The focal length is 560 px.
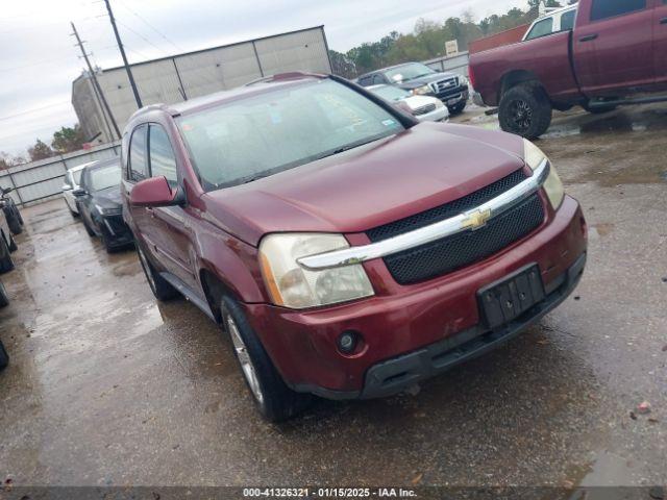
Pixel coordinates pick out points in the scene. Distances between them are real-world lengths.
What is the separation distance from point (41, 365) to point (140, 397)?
169 centimetres

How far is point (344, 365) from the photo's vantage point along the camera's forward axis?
238 centimetres

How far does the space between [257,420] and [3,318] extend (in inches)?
206

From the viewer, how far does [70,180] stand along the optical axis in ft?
40.4

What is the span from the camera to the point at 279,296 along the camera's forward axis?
245cm

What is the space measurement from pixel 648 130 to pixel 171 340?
6914 mm

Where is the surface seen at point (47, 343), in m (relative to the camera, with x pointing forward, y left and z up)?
(5.53, 2.83, -0.92)

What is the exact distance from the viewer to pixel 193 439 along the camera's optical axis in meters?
3.19

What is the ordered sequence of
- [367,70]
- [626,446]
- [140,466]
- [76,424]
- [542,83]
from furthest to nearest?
[367,70] > [542,83] > [76,424] > [140,466] > [626,446]

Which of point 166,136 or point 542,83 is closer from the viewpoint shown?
point 166,136

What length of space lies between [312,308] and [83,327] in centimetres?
420

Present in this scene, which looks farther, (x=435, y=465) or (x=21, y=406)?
(x=21, y=406)

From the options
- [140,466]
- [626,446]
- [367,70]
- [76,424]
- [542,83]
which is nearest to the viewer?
[626,446]

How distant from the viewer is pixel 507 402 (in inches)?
111

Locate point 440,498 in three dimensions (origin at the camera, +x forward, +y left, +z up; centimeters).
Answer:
(232, -44, -103)

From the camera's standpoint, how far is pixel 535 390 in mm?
2850

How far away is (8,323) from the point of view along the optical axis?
6641 mm

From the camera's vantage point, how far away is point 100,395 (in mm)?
4035

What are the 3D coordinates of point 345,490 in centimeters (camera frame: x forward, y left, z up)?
(251, -5, -108)

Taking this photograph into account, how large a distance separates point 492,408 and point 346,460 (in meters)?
0.77

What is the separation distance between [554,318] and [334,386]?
1.74 m

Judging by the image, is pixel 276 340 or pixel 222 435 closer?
pixel 276 340

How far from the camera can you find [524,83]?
863cm
